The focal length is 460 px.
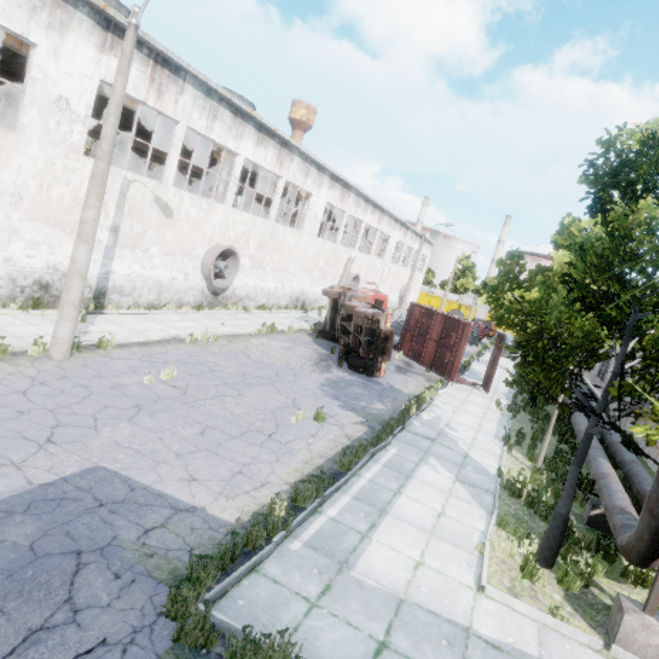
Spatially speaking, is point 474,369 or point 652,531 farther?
point 474,369

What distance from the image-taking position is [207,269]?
22.7 metres

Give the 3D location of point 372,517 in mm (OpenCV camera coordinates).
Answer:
(844, 3544, 8778)

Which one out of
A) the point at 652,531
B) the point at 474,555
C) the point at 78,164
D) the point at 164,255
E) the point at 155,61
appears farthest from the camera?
the point at 164,255

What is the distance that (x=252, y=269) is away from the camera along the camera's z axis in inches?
1052

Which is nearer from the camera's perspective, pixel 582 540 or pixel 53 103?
pixel 582 540

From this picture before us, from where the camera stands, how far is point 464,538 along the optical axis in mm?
8842

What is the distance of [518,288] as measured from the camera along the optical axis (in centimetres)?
809

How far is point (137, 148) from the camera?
1530 inches

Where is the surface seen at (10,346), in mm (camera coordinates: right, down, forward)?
(-7883, 386, 12112)

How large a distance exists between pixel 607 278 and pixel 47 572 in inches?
350

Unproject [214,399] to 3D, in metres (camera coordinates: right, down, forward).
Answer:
(-3.01, 1.82, 12.54)

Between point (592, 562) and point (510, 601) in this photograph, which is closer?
point (510, 601)

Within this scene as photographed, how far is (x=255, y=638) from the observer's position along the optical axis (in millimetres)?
5203

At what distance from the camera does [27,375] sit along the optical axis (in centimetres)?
1109

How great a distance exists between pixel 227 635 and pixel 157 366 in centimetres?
970

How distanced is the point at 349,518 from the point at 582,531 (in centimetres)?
533

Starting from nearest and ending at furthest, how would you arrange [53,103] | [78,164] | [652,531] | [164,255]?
[652,531]
[53,103]
[78,164]
[164,255]

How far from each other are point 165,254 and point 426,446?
46.4ft

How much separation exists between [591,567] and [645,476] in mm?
5105

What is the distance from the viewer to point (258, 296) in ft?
92.4

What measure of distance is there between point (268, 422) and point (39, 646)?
7.17m

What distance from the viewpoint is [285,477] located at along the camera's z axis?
31.0ft
